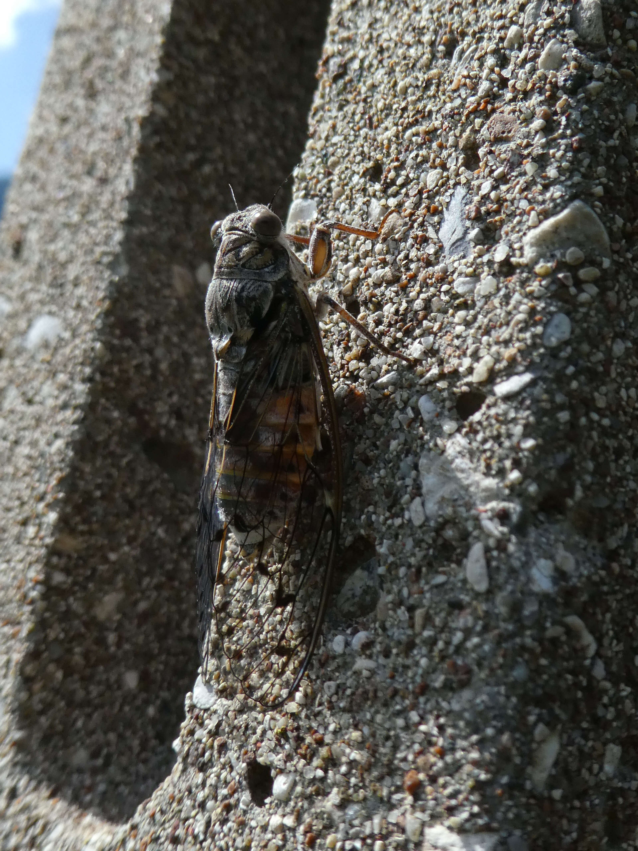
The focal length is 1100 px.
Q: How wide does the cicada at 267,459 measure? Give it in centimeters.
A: 1.2 centimeters
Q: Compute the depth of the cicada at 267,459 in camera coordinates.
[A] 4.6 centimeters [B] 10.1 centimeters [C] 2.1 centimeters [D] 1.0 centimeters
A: [B] 10.1 centimeters
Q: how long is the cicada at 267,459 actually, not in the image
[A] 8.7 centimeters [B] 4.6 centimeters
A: [B] 4.6 centimeters
